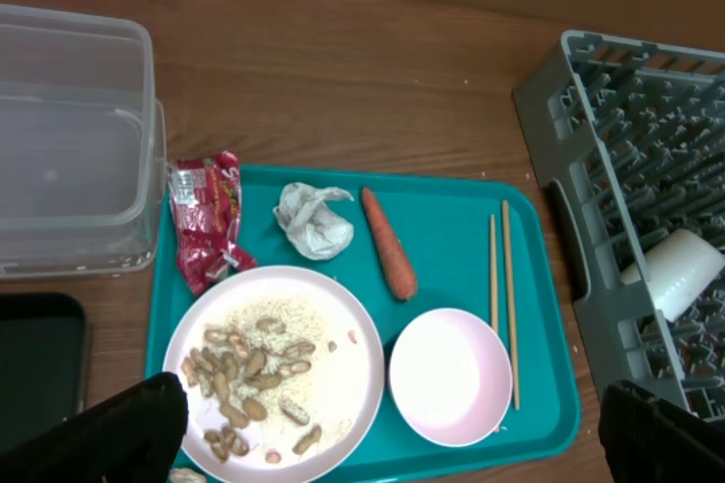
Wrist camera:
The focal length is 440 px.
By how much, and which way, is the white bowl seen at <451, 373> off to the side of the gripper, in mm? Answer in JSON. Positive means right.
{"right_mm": 57}
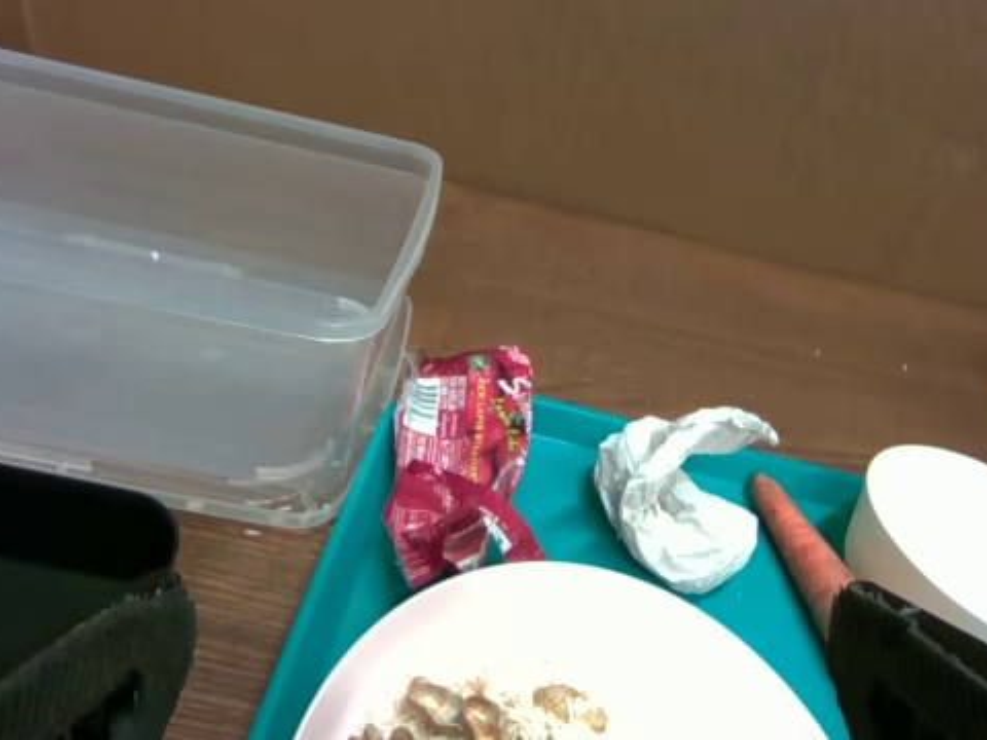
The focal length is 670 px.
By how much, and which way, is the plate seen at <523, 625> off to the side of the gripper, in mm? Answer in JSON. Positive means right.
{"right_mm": 4}
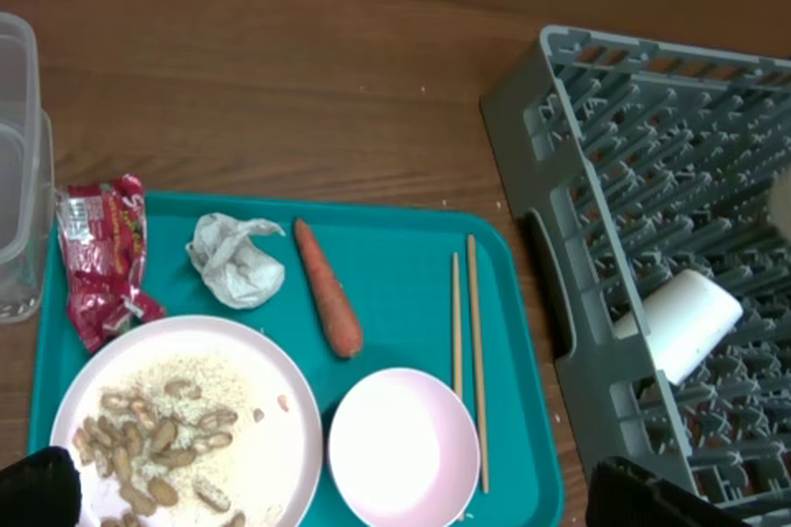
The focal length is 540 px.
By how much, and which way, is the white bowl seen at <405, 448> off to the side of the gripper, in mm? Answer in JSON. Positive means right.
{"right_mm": 57}
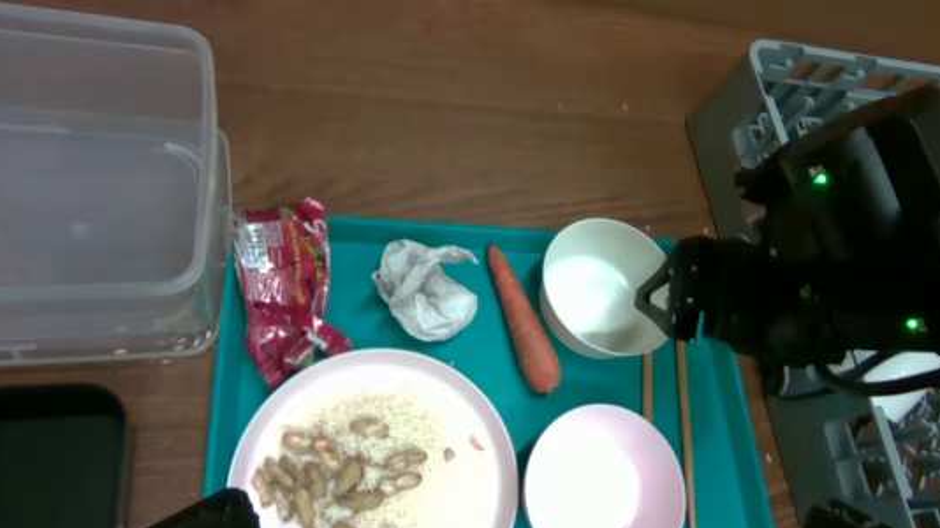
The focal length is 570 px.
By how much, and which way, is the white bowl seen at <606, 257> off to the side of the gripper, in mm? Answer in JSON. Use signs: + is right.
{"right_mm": 63}
